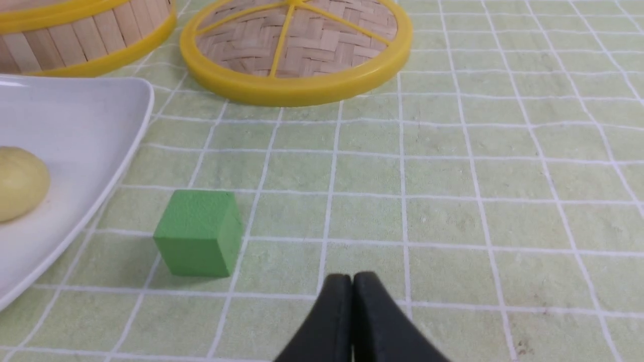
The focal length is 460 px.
Camera-to-plate at [76, 115] range?
A: 36 cm B: 19 cm
=> A
Let me know whether point [465, 323] is farther from the camera than 50 cm.
A: Yes B: No
=> B
What is the depth value of point [236, 73]?
A: 73 cm B: 38 cm
=> B
How far off is point [349, 187] from whoever took this picture?
A: 17 cm B: 30 cm
=> B
Range to point [226, 60]?
A: 39 cm B: 60 cm
=> A
Assess if point [89, 321] is at a larger distance from the camera than point [205, 94].
A: No B: Yes
=> A
Between point [89, 321] and point [349, 187], what's the distance?
A: 28 cm B: 17 cm C: 10 cm D: 6 cm
=> B
What depth would a depth sensor at the camera report for point [503, 338]?
A: 22 cm B: 8 cm C: 14 cm D: 37 cm
=> A
